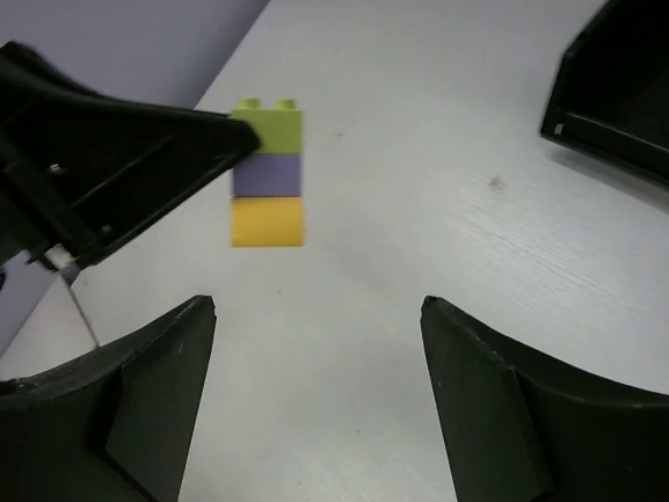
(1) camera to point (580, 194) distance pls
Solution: 367 mm.
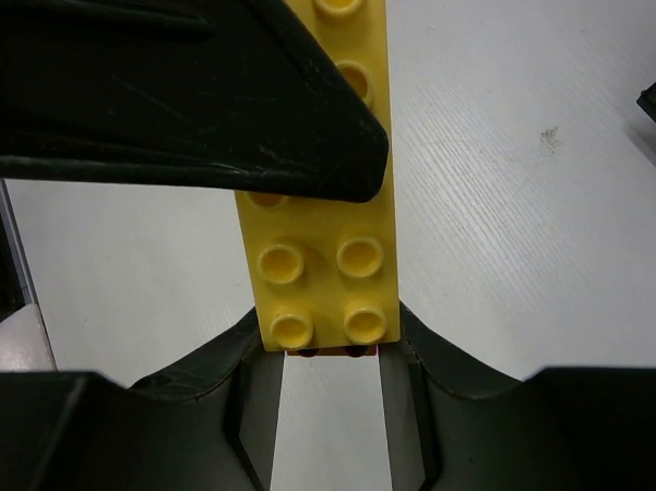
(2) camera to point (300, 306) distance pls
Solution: 92 mm.
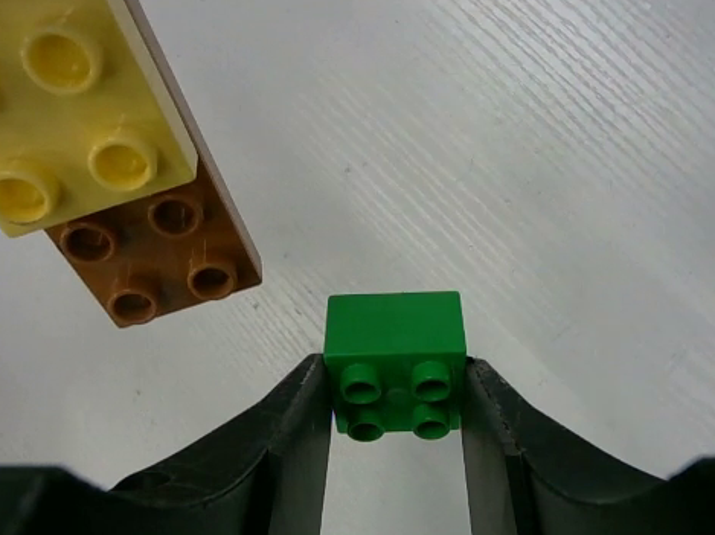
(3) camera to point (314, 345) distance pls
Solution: 244 mm.
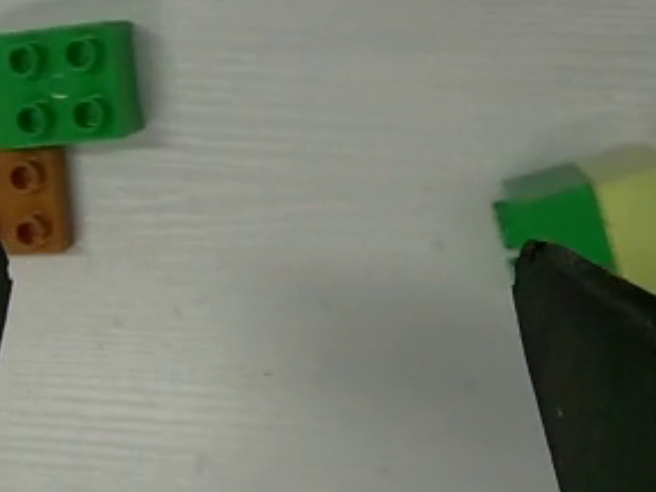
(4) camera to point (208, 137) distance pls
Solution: 248 mm.
